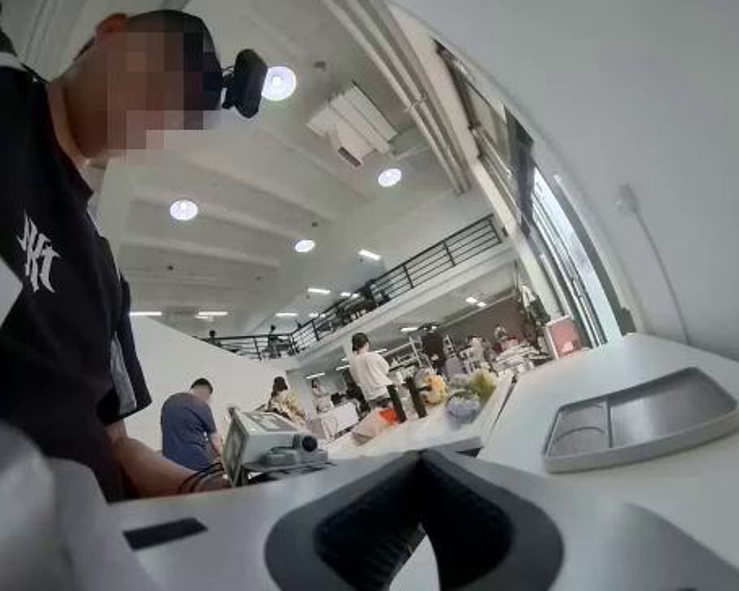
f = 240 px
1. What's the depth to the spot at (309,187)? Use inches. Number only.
214.3
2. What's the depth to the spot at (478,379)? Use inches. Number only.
39.3
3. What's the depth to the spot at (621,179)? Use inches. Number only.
21.5
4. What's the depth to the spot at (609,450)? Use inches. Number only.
7.6
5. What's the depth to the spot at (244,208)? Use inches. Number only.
212.8
